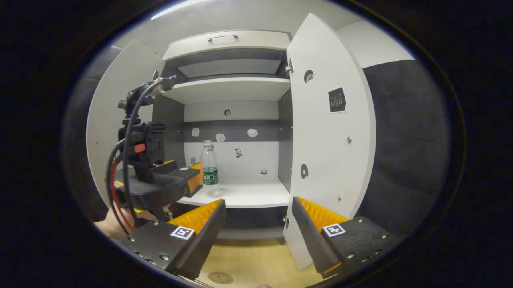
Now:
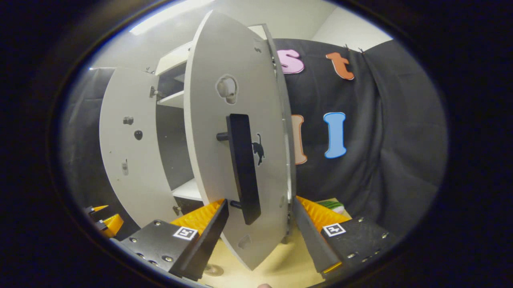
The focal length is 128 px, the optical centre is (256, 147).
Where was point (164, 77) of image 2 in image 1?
[170, 64]
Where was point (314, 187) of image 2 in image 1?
hidden
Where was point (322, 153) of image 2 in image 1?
hidden
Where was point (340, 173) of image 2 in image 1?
hidden
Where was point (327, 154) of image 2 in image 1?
hidden
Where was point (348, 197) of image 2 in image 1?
hidden
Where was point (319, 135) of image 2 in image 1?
hidden
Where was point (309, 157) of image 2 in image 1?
hidden
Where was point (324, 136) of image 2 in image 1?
hidden
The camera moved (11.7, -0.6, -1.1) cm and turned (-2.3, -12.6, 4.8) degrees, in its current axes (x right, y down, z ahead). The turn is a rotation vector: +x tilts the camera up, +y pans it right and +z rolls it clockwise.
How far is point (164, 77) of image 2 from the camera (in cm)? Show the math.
Match in image 1: (170, 64)
Lens distortion: too large to triangulate
Estimated depth ≈ 38.8 cm
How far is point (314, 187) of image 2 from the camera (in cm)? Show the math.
Match in image 1: hidden, so can't triangulate
Estimated depth ≈ 71.6 cm
